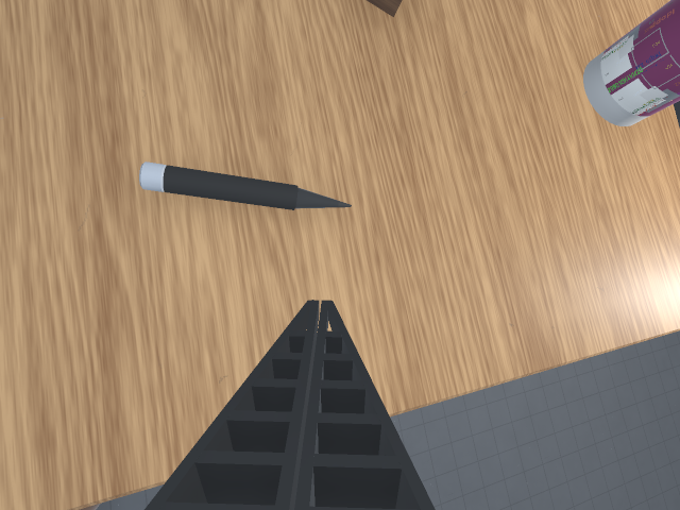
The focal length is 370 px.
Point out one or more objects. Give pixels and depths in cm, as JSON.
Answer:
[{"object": "marker", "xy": [231, 188], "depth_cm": 18.7}]

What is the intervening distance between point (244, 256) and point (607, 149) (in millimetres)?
284

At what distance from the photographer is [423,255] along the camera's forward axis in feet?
0.733

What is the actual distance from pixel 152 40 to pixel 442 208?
195 millimetres

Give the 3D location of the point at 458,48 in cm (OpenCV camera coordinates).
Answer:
(8.5, -14.8, 26.2)

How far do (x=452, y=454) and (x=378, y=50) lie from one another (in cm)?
88.7

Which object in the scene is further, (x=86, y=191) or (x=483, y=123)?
(x=483, y=123)

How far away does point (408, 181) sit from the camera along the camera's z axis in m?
0.231

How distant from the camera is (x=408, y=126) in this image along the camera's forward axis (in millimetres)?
238

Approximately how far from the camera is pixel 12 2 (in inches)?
7.43

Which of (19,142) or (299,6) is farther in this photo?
(299,6)

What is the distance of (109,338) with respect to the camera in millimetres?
172

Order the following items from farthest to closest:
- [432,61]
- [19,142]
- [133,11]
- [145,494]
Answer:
[145,494]
[432,61]
[133,11]
[19,142]

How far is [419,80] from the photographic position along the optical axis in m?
0.248

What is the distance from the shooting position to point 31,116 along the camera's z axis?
0.594 feet

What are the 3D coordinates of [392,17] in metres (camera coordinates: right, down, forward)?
(0.036, -0.163, 0.252)

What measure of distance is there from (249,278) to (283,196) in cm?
4.7

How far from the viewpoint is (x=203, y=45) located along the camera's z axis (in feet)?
0.695
